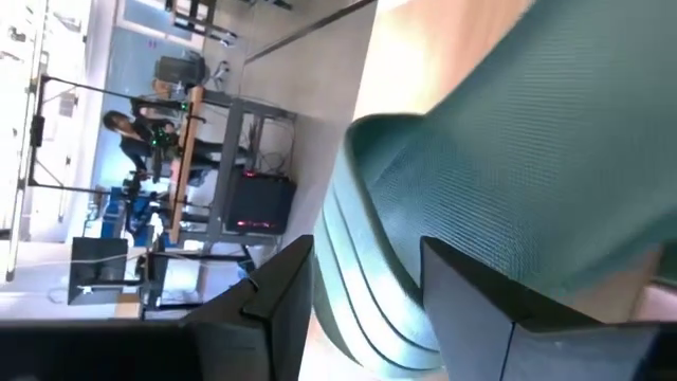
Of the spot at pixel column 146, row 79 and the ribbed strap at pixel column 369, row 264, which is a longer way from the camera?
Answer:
the spot at pixel column 146, row 79
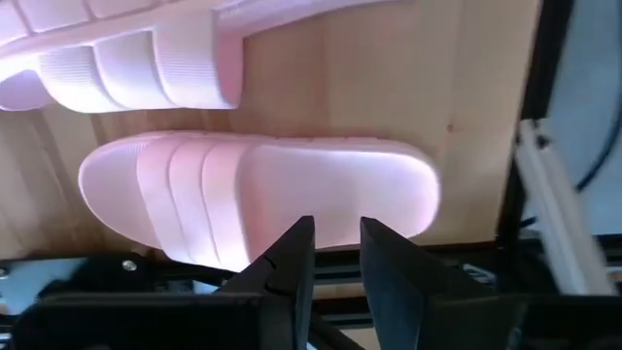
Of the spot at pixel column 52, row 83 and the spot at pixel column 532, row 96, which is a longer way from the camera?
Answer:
the spot at pixel column 532, row 96
